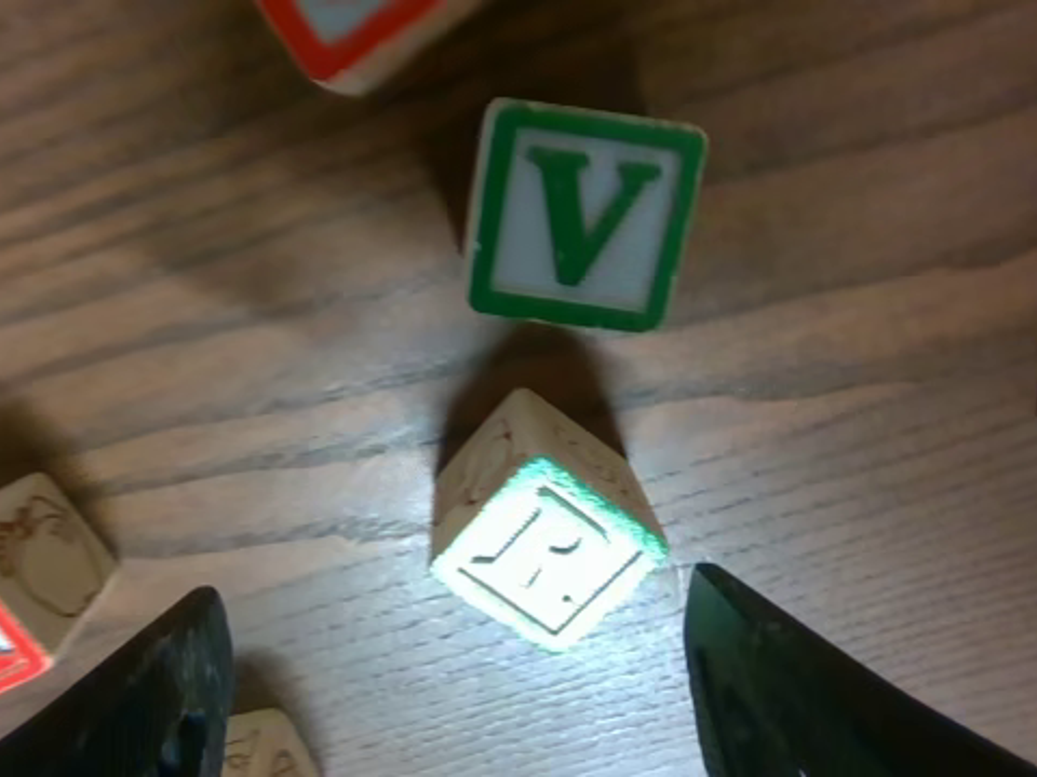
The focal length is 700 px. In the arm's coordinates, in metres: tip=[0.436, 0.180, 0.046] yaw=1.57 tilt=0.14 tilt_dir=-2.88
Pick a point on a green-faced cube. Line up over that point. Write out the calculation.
Green-faced cube: at (549, 542)
Where the gripper would land: (445, 553)
Gap right in the image ≈ 0.017 m
Gap up in the image ≈ 0.003 m
Image right, in the arm's axes = (cos(yaw), sin(yaw)) = (cos(1.57), sin(1.57)) = (0.001, 1.000)
Image up, in the arm's axes = (-sin(yaw), cos(yaw)) = (-1.000, 0.001)
Move = gap right × image right + gap up × image up = 0.017 × (0.001, 1.000) + 0.003 × (-1.000, 0.001) = (-0.003, 0.017) m
Goal = tip + move = (0.436, 0.180) + (-0.003, 0.017) = (0.433, 0.197) m
Length of the move = √((-0.003)² + 0.017²) = 0.017 m
Already lined up (within 0.02 m)? 0.017 < 0.02, so yes
